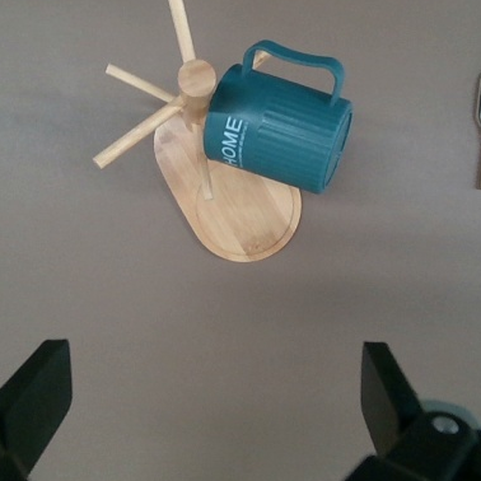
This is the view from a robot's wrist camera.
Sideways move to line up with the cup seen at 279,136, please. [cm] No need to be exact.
Right: 3 cm
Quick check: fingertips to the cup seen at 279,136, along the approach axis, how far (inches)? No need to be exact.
8 in
